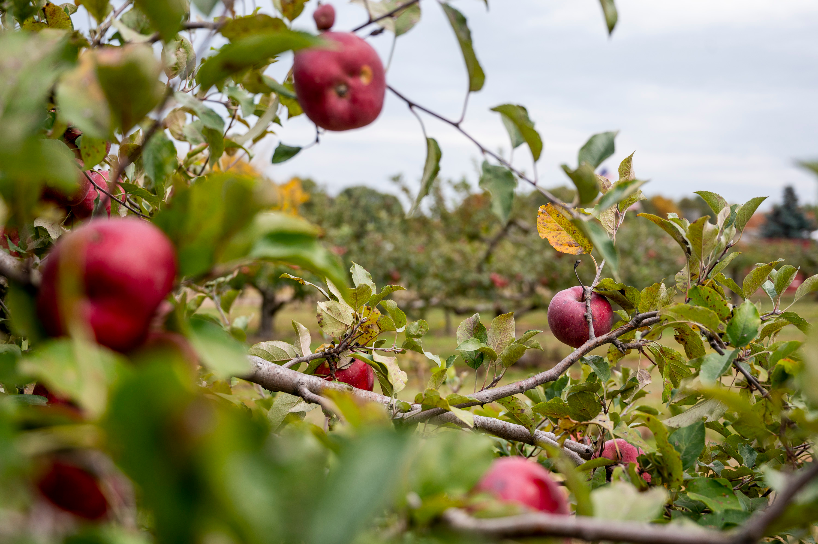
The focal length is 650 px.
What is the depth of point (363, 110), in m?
0.489
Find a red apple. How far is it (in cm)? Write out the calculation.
Pixel: (110, 279)
Edge pixels: (45, 328), (166, 238)
Span in pixels = √((166 − 45)² + (328 − 238)²) = 151 px
Physical span ≈ 8.4 cm
Depth = focal length × physical span / span in pixels = 650 × 8.4 / 151 = 36.2 cm
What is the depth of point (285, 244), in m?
0.382
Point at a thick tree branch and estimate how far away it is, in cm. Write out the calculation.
Pixel: (317, 387)
Edge pixels: (251, 372), (592, 451)
Span in pixels = √((592 − 251)² + (451 − 372)²) = 350 px
Physical span ≈ 33.6 cm
Depth = focal length × physical span / span in pixels = 650 × 33.6 / 350 = 62.4 cm
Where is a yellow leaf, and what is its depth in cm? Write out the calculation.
Pixel: (561, 231)
Edge pixels: (539, 211), (585, 253)
Span in pixels = √((585 − 539)² + (253 − 211)²) = 62 px
Physical span ≈ 7.1 cm
Depth = focal length × physical span / span in pixels = 650 × 7.1 / 62 = 74.4 cm
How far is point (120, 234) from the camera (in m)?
0.362
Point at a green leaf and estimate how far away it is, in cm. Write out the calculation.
Pixel: (250, 55)
Edge pixels: (196, 74), (314, 37)
Span in pixels = √((314 − 196)² + (74 − 37)²) = 124 px
Physical span ≈ 7.5 cm
Depth = focal length × physical span / span in pixels = 650 × 7.5 / 124 = 39.3 cm
